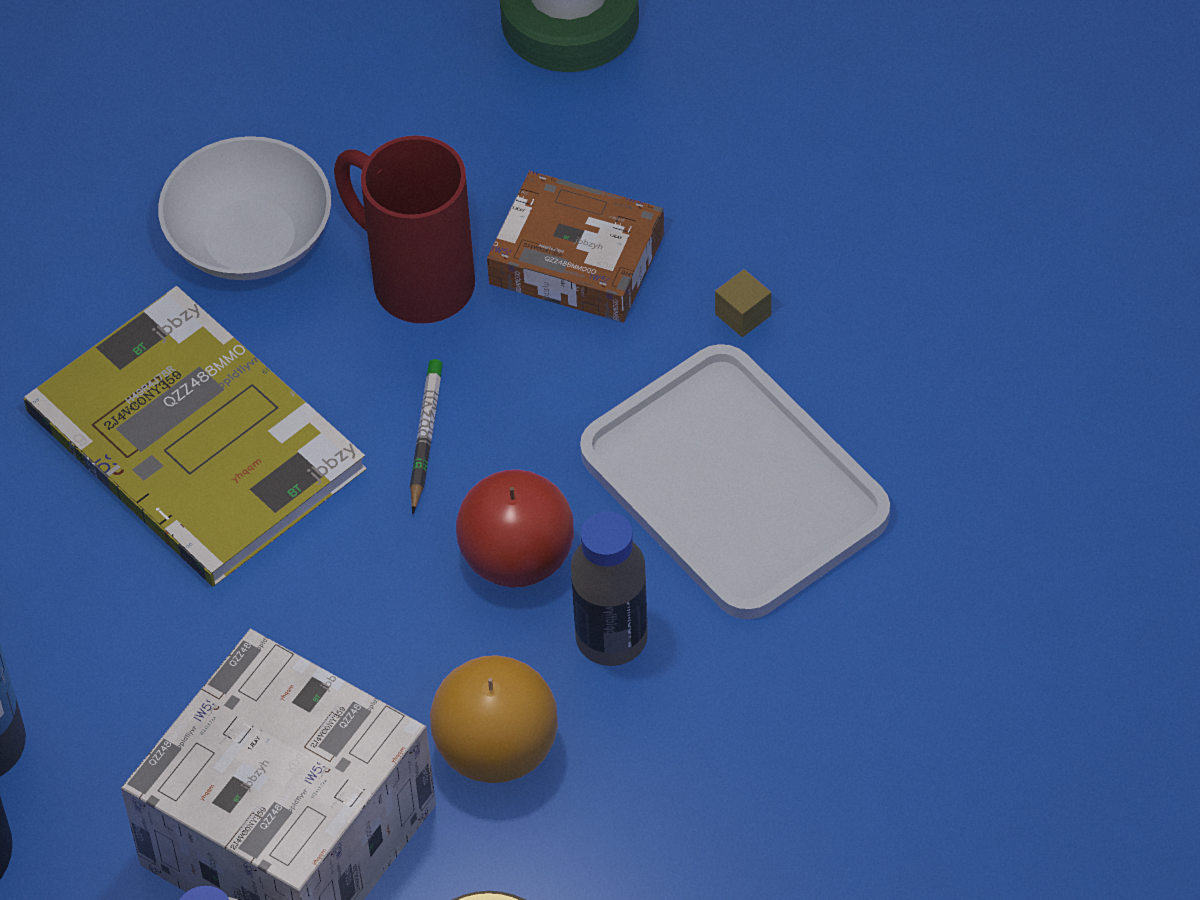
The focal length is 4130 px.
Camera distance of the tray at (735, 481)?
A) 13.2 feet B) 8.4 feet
B
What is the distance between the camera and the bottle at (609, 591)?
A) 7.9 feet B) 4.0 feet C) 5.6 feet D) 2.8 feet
A
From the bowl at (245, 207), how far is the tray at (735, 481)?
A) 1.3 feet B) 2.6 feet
A
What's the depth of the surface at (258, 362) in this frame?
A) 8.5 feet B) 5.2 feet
A
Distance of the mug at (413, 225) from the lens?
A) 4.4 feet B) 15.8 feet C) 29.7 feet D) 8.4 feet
D
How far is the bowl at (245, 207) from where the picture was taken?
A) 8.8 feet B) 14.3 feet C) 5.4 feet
A
